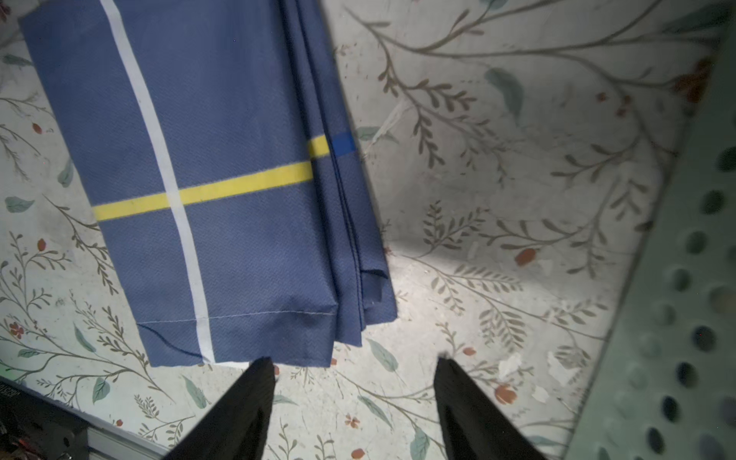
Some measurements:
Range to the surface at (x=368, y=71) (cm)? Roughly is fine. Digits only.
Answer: 14
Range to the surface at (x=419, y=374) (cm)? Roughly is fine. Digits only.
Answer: 16
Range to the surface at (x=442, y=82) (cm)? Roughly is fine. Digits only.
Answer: 13
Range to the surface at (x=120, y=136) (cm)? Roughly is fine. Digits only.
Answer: 15
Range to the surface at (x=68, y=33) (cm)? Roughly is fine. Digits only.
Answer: 14
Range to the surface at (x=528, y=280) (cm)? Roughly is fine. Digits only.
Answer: 14
